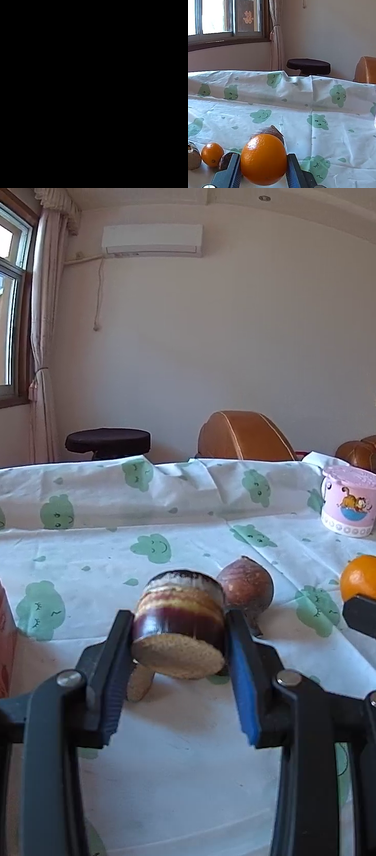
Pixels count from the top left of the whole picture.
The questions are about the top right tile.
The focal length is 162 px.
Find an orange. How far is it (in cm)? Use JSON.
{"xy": [263, 162], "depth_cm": 10.3}
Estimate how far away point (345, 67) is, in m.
2.083
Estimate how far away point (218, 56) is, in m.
1.582
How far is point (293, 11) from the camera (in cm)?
212.3
